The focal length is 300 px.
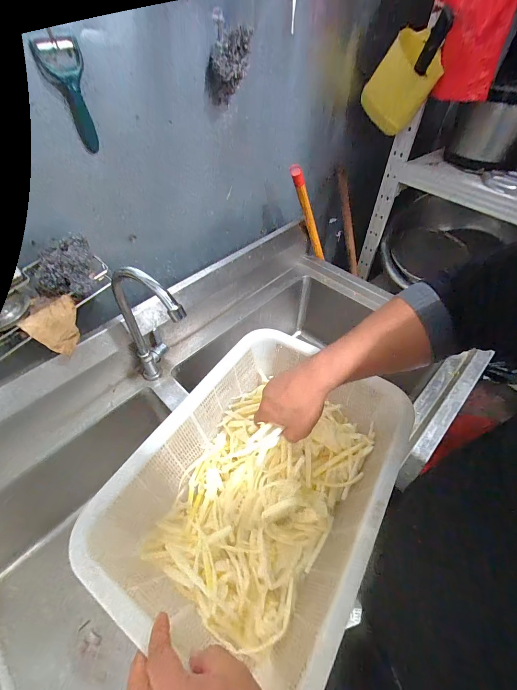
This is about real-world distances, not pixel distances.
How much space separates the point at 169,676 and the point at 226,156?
31.76 inches

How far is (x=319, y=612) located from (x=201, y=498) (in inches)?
8.55

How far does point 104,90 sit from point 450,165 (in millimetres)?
813

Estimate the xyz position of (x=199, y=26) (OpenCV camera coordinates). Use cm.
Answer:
(-9.3, -50.4, 47.3)

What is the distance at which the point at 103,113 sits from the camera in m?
0.48

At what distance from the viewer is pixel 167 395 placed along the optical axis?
2.119 ft

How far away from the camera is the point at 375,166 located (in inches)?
35.73

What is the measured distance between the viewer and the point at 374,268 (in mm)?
1125

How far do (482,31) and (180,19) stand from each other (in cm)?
62.7

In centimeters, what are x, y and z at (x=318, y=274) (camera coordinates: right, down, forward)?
(17.4, -20.5, 86.5)

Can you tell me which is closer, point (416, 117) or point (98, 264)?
point (98, 264)

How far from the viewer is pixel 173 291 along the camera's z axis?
2.164 ft

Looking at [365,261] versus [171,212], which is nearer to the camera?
[171,212]

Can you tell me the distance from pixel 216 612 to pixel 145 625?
10.2 centimetres

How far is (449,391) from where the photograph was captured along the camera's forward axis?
2.080 feet

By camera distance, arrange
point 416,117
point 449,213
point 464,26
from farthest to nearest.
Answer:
point 449,213 → point 416,117 → point 464,26

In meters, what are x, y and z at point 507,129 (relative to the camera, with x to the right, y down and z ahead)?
(0.609, -0.527, 0.732)

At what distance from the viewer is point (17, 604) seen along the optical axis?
0.60 m

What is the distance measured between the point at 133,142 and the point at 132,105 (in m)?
0.06

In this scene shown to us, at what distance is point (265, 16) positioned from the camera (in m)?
0.55

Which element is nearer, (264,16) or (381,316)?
(381,316)

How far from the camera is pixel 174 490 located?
1.571 feet

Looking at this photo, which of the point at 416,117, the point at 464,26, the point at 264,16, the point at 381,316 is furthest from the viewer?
the point at 416,117
